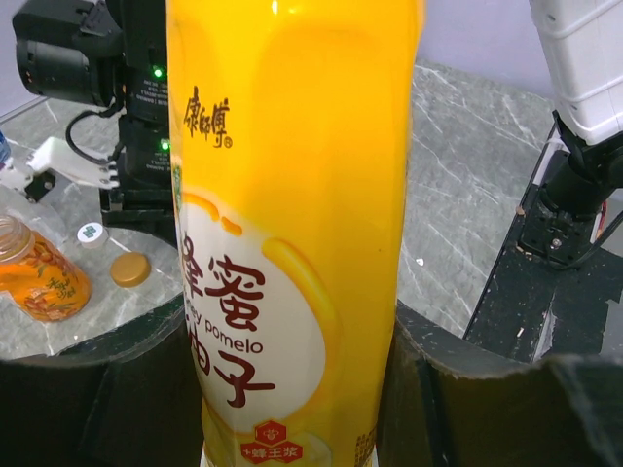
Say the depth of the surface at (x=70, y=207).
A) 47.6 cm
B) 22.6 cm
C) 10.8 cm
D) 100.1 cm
A

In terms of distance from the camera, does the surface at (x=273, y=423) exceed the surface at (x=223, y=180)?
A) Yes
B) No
A

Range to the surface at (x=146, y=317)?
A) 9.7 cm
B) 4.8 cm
A

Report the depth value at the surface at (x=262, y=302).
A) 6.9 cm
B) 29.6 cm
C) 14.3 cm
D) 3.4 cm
A

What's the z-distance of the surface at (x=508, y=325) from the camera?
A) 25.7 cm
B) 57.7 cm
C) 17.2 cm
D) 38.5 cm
D

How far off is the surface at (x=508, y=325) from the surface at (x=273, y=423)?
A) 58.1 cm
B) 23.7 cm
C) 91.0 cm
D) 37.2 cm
D

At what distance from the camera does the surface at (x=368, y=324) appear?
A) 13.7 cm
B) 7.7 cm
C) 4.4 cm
B

